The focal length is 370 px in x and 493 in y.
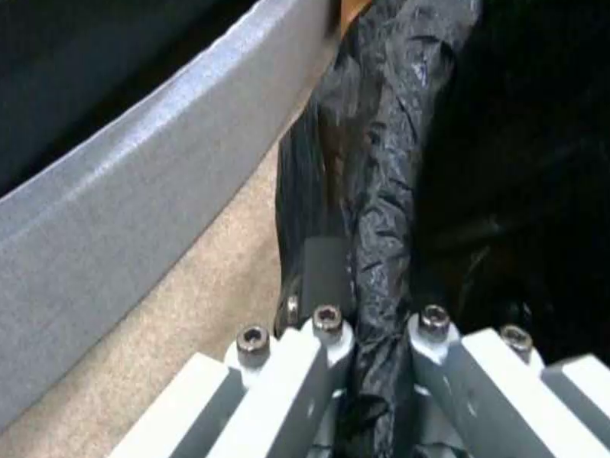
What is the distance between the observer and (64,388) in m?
0.476

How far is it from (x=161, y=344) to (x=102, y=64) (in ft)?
0.881

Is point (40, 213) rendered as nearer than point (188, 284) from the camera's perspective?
Yes

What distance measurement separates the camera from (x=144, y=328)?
1.703 ft

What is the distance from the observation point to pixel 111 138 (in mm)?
436

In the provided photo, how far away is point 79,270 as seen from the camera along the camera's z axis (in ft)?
1.448

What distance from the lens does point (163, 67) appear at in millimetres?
483

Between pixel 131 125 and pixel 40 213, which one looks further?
pixel 131 125

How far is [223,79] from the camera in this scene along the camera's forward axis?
523 millimetres

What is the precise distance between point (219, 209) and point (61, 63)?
27.1 cm

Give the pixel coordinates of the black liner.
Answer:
[377,206]

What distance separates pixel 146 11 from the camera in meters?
0.445

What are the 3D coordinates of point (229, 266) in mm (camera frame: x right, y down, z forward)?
(-113, 42, 570)

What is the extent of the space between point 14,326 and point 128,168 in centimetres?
17.0

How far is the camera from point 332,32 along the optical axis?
847 mm

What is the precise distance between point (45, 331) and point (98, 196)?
0.133 metres

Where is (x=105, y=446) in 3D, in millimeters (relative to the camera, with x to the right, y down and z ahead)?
(-231, 190, 442)

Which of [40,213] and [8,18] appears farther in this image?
[40,213]
